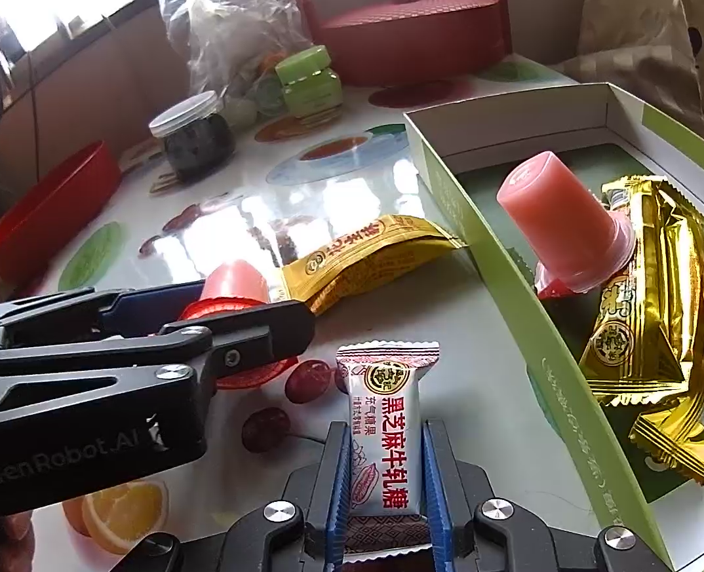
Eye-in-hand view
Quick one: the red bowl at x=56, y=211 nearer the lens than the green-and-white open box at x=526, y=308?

nope

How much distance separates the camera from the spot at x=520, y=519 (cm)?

6.6 cm

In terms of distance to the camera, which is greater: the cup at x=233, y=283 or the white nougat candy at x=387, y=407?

the cup

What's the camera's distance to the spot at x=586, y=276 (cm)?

12.1 cm

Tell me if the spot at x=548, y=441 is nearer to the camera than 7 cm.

nope

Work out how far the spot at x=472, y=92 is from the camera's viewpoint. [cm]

32.1 cm

